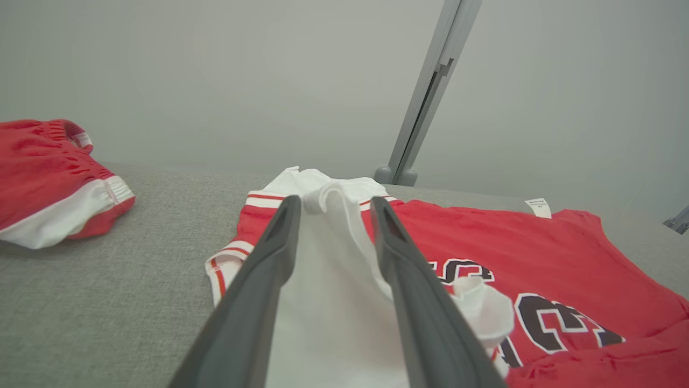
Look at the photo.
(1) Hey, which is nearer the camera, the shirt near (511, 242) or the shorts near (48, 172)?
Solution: the shorts
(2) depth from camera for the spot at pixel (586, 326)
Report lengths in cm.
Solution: ~18.8 cm
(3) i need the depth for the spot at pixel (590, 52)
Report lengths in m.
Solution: ~0.542 m
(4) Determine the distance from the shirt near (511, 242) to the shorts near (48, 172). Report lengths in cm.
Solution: ~40.4 cm
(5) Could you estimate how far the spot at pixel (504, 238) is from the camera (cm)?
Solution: ~28.0 cm
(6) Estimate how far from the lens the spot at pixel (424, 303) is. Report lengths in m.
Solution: ~0.066 m
